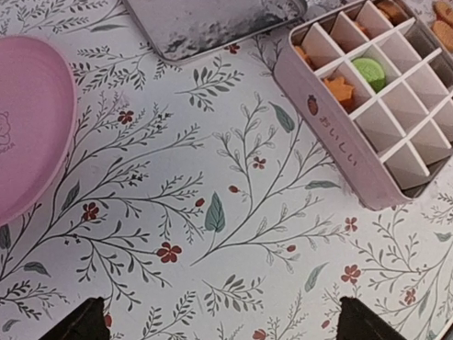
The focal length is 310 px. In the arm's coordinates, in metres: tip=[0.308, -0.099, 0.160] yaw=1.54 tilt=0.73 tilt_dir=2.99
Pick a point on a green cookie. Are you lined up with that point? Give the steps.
Green cookie: pixel (369, 69)
Spot straight below the gripper: (202, 275)
Offset right in the picture ≈ 0.156 m
Offset up in the picture ≈ 0.181 m
Picture right, in the arm's axes = (cos(yaw), sin(yaw)) = (cos(1.54), sin(1.54)) = (0.031, 1.000)
Picture up, in the arm's axes = (-sin(yaw), cos(yaw)) = (-1.000, 0.031)
Move = offset right · picture right + offset up · picture up = 0.156 · (0.031, 1.000) + 0.181 · (-1.000, 0.031) = (-0.176, 0.162) m
Target = tip + move = (0.308, -0.099) + (-0.176, 0.162) = (0.132, 0.063) m
Length of the move = √((-0.176)² + 0.162²) = 0.239 m
Lined up (within 0.02 m)? 0.239 ≥ 0.02, so no
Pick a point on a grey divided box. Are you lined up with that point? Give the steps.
Grey divided box: pixel (401, 133)
Spot straight below the gripper: (202, 275)
Offset right in the picture ≈ 0.168 m
Offset up in the picture ≈ 0.111 m
Picture right, in the arm's axes = (cos(yaw), sin(yaw)) = (cos(1.54), sin(1.54)) = (0.031, 1.000)
Picture up, in the arm's axes = (-sin(yaw), cos(yaw)) = (-1.000, 0.031)
Move = offset right · picture right + offset up · picture up = 0.168 · (0.031, 1.000) + 0.111 · (-1.000, 0.031) = (-0.106, 0.171) m
Target = tip + move = (0.308, -0.099) + (-0.106, 0.171) = (0.202, 0.072) m
Length of the move = √((-0.106)² + 0.171²) = 0.201 m
Lined up (within 0.02 m)? 0.201 ≥ 0.02, so no
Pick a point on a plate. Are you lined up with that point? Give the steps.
Plate: pixel (5, 106)
Spot straight below the gripper: (202, 275)
Offset right in the picture ≈ -0.202 m
Offset up in the picture ≈ 0.149 m
Picture right, in the arm's axes = (cos(yaw), sin(yaw)) = (cos(1.54), sin(1.54)) = (0.031, 1.000)
Picture up, in the arm's axes = (-sin(yaw), cos(yaw)) = (-1.000, 0.031)
Move = offset right · picture right + offset up · picture up = -0.202 · (0.031, 1.000) + 0.149 · (-1.000, 0.031) = (-0.155, -0.197) m
Target = tip + move = (0.308, -0.099) + (-0.155, -0.197) = (0.153, -0.296) m
Length of the move = √((-0.155)² + (-0.197)²) = 0.251 m
Lined up (within 0.02 m)? 0.251 ≥ 0.02, so no
